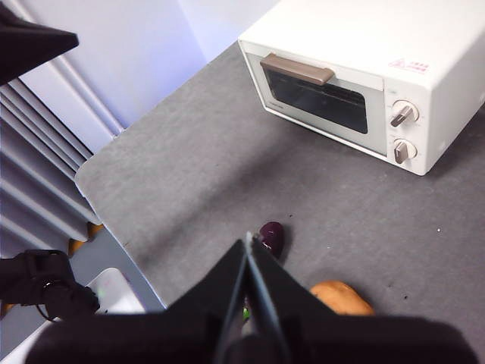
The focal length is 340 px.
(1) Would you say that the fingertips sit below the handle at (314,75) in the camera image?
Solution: yes
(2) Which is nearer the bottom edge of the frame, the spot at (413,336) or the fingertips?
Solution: the spot at (413,336)
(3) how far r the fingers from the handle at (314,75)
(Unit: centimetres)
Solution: 42.2 cm
